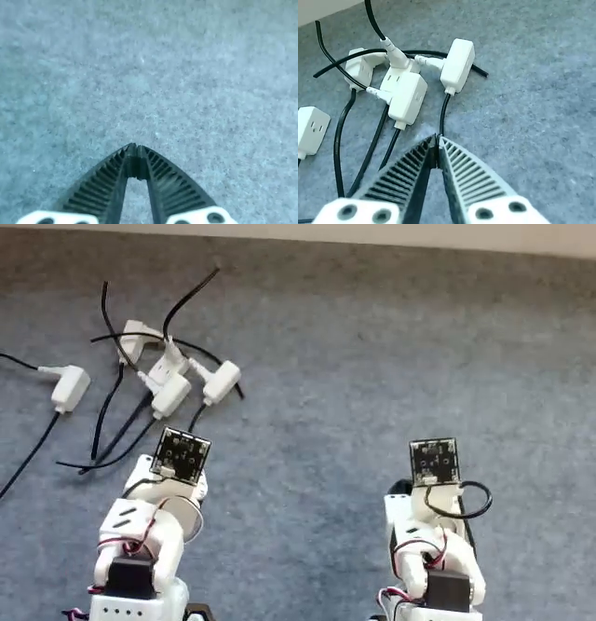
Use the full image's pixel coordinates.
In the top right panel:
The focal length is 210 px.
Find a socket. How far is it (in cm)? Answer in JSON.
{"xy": [310, 128], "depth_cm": 22.2}
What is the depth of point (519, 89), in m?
0.20
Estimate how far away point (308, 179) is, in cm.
21.5
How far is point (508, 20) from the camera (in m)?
0.26
